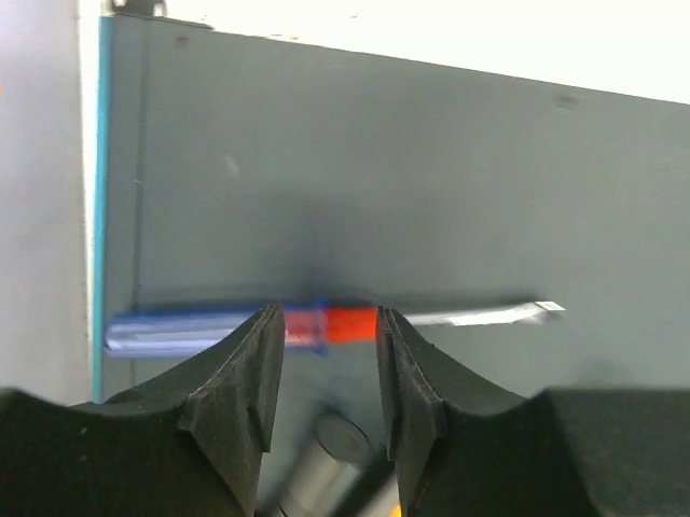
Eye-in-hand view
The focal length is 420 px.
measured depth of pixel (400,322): 12.4 cm
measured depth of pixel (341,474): 17.1 cm
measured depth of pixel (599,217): 17.2 cm
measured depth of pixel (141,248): 18.8 cm
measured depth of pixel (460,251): 17.9 cm
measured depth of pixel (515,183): 17.1 cm
